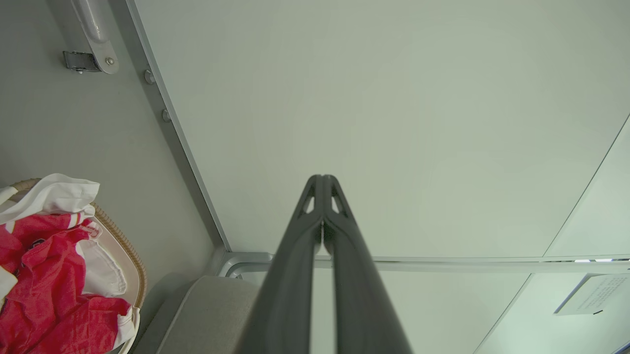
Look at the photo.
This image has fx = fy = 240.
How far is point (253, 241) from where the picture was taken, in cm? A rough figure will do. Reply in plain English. Along the camera's viewing axis, point (253, 241) is 90 cm out.
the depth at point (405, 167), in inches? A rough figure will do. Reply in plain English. Point (405, 167) sits 25 in from the camera.
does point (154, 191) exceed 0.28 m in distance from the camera Yes.
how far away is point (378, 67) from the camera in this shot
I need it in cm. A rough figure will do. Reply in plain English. Point (378, 67) lies at roughly 52 cm from the camera.
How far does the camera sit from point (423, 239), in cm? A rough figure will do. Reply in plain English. Point (423, 239) lies at roughly 79 cm from the camera.
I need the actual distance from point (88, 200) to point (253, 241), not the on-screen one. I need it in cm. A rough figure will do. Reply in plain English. Point (88, 200) and point (253, 241) sit about 64 cm from each other.
